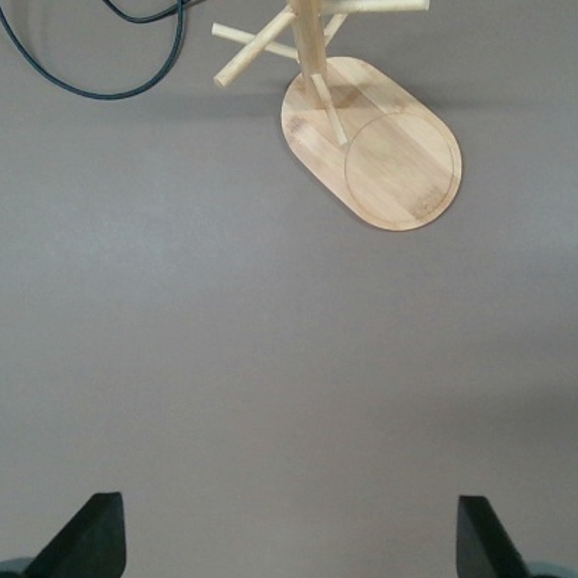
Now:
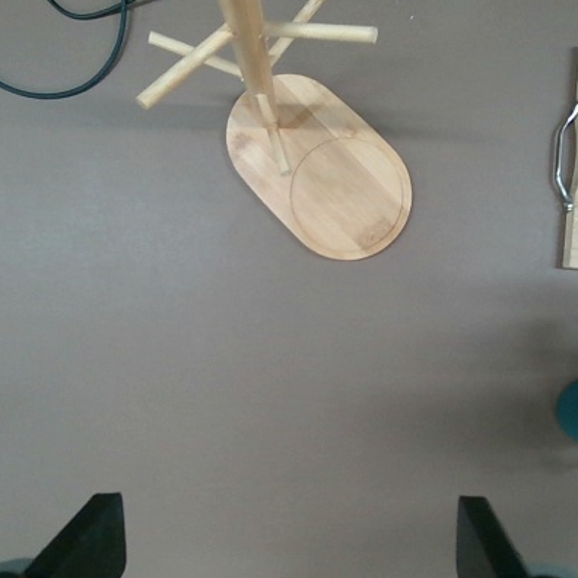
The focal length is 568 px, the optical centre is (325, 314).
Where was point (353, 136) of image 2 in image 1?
[402, 111]
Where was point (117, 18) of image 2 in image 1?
[174, 18]
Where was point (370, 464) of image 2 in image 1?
[435, 427]
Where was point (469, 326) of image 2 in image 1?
[525, 287]
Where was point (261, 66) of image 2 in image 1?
[318, 46]
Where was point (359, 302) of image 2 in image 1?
[416, 271]
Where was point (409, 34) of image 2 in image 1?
[450, 8]
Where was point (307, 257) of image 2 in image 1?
[363, 230]
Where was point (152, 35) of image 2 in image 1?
[215, 27]
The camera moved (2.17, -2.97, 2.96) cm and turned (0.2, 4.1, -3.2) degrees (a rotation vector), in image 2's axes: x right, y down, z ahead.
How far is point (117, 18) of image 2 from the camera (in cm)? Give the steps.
Same point in image 1: (174, 18)
Lens distortion: small
With the camera's turn undone = (174, 18) rotated by (-0.2, -4.1, 3.2) degrees = (147, 5)
Disparity in x = 147 - 117 = 30 px
Pixels from centre = 147 - 325 = -178 px
Depth = (focal length * move right - pixels from centre * move ahead) / disparity = (568 * 2.17 - (-178) * 2.96) / 30 = (1232.56 - (-526.88)) / 30 = 1759.44 / 30 = 58.6 cm
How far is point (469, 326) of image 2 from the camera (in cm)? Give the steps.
Same point in image 1: (525, 287)
Lens distortion: small
With the camera's turn undone = (525, 287) rotated by (-0.2, -4.1, 3.2) degrees = (481, 299)
Disparity in y = 299 - 326 = -27 px
Pixels from centre = 299 - 314 = -15 px
Depth = (focal length * move down - pixels from centre * move ahead) / disparity = (568 * (-2.97) - (-15) * 2.96) / (-27) = (-1686.96 - (-44.4)) / (-27) = -1642.56 / (-27) = 60.8 cm
